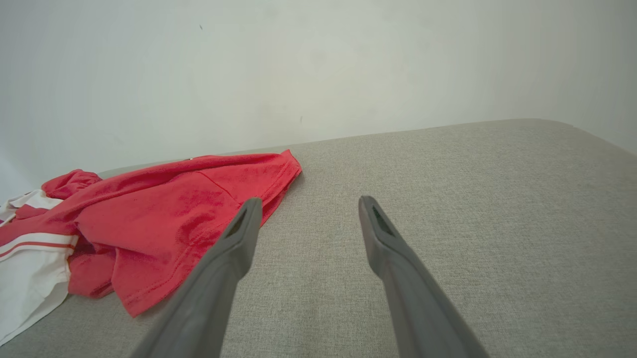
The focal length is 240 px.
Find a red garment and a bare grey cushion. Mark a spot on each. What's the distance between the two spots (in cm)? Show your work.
Red garment: at (151, 215), depth ~ 23.3 cm
Bare grey cushion: at (505, 194), depth ~ 24.2 cm
Difference in the image plane ~ 35.2 cm
Depth difference = 24.2 - 23.3 = 0.9 cm
Total distance = sqrt(difference in the image plane**2 + depth difference**2) = sqrt(35.2**2 + 0.9**2) = 35.2 cm
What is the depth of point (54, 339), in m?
0.201
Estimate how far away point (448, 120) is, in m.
0.580
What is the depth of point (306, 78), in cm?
57.2
